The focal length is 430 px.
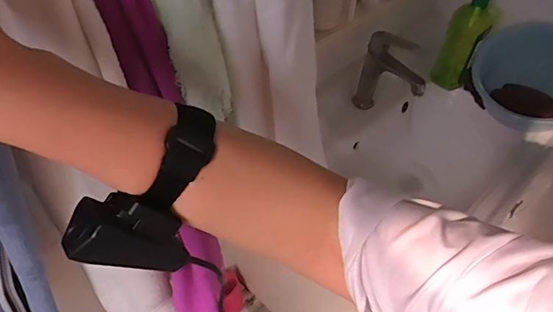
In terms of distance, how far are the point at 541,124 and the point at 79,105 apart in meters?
1.194

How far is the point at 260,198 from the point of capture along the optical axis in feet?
0.899

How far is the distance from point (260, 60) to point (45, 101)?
0.767 ft

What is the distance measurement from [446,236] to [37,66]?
24.0cm

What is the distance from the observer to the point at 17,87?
0.659 ft

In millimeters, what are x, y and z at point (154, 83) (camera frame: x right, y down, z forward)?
(-97, -58, 340)

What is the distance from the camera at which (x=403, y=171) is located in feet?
3.908

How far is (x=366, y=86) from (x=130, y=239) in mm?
884

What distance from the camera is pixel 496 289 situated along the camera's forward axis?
0.224 m

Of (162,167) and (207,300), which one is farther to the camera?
(207,300)

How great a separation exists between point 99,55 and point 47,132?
0.363ft

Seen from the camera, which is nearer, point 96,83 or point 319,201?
point 96,83

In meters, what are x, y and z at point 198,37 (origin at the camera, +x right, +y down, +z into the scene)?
(-0.062, -0.093, 0.339)

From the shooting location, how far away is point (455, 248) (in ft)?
0.797

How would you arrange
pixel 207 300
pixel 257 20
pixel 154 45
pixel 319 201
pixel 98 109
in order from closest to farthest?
pixel 98 109, pixel 319 201, pixel 154 45, pixel 257 20, pixel 207 300

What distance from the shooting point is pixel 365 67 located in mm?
1000

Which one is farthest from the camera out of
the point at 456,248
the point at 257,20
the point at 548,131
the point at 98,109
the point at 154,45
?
the point at 548,131

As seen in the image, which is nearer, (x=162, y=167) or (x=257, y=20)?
(x=162, y=167)

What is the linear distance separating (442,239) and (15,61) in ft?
0.800

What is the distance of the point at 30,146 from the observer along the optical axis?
20.9 centimetres

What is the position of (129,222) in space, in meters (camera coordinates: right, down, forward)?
(-0.082, 0.037, 0.238)

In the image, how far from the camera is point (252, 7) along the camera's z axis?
372 millimetres

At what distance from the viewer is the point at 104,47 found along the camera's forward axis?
302 mm
